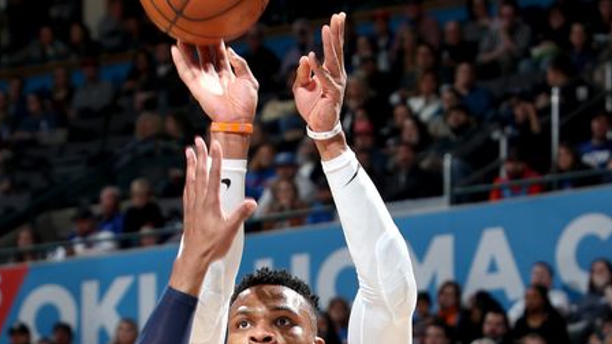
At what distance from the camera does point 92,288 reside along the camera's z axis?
14886mm

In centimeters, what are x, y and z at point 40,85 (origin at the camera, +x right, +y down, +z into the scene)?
(-295, -96, 2008)

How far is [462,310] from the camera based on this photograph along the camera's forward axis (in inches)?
468

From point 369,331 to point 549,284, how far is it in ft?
24.0

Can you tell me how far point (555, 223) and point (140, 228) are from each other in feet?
12.2

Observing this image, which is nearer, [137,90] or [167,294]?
[167,294]

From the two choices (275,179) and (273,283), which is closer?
(273,283)

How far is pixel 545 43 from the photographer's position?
49.3 feet

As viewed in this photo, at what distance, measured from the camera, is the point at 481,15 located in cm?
1611

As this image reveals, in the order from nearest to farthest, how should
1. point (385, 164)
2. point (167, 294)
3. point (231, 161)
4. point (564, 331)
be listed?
point (167, 294) → point (231, 161) → point (564, 331) → point (385, 164)

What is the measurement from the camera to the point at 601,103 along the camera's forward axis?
45.1ft

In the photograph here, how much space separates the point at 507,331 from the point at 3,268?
19.0 ft

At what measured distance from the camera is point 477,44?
1581cm

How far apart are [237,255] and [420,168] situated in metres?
9.09

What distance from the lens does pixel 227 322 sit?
15.4ft

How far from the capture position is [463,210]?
13020 millimetres

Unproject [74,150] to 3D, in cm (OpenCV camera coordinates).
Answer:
(-226, -21, 1764)

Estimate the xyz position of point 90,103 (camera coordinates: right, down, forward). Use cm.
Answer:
(-216, -69, 1815)

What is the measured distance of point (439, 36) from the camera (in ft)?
53.1

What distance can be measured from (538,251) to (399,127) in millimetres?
2033

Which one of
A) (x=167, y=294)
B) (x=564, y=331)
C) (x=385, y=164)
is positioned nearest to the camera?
(x=167, y=294)

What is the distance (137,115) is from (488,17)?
357cm

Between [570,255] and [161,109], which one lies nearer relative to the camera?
[570,255]
